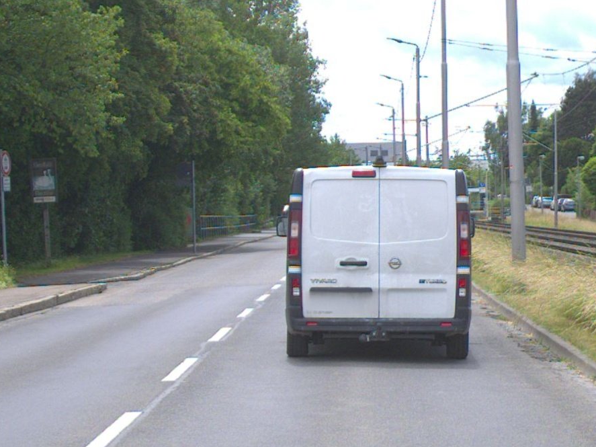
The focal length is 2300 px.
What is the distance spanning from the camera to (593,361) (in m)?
22.5

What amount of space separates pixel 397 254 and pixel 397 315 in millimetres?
587

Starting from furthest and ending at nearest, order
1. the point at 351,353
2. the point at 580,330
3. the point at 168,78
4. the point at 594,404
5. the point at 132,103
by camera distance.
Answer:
the point at 168,78, the point at 132,103, the point at 580,330, the point at 351,353, the point at 594,404

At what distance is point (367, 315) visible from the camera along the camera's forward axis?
21873mm

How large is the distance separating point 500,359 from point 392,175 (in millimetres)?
2537

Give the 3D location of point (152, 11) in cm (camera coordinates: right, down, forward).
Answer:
(-409, -593, 6502)

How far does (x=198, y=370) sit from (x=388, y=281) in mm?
2063

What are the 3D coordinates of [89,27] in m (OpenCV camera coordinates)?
(-4.89, -4.55, 54.26)

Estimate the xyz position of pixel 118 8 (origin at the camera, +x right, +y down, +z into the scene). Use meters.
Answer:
(-5.01, -5.96, 64.64)

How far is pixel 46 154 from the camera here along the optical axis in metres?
61.8

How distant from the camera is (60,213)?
67.1 m

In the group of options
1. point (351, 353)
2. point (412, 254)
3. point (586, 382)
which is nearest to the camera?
point (586, 382)

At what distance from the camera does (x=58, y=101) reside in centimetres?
5729

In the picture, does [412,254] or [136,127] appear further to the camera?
[136,127]

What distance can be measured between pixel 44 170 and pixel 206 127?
37.8 ft

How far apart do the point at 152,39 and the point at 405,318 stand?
45718 millimetres

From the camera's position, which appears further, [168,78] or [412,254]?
[168,78]

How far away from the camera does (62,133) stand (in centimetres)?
6120

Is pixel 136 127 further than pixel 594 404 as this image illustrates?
Yes

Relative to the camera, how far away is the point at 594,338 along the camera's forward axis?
80.3 feet

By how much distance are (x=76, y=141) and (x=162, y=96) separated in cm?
281

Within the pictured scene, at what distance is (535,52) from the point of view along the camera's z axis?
1460 inches

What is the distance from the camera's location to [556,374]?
21.3 m
